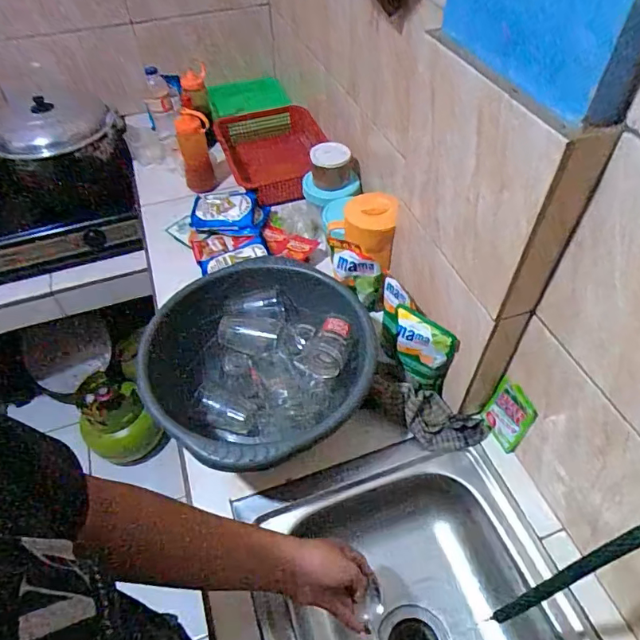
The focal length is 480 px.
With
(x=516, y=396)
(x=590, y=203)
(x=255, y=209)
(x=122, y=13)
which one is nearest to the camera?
(x=590, y=203)

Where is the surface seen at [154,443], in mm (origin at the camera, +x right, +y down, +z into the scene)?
(-540, 402, 1560)

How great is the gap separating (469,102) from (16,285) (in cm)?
125.3

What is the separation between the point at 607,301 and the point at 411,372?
0.346 metres

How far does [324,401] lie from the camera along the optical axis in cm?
76.1

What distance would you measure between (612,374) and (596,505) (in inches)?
8.30

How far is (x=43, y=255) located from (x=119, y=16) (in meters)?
0.839

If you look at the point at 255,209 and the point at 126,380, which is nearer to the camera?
the point at 255,209

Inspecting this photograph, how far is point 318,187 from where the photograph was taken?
116.1cm

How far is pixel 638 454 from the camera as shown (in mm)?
529

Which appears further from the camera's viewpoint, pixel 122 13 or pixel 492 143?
pixel 122 13

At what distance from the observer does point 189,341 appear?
0.790 meters

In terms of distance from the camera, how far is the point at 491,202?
1.947ft

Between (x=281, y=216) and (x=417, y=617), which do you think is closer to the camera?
(x=417, y=617)

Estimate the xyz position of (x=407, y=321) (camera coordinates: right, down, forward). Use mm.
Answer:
(138, 3, 762)

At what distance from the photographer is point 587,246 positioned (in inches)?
20.28

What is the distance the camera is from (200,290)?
32.38 inches

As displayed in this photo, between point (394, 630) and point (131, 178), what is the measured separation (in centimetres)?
117.8

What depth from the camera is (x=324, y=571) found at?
0.577 metres

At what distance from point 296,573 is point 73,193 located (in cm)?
113.9

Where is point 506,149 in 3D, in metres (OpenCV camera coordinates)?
(0.206, -0.188, 0.529)

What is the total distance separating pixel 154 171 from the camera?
4.527ft

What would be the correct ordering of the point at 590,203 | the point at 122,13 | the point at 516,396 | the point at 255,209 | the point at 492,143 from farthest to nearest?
the point at 122,13 > the point at 255,209 > the point at 516,396 > the point at 492,143 > the point at 590,203
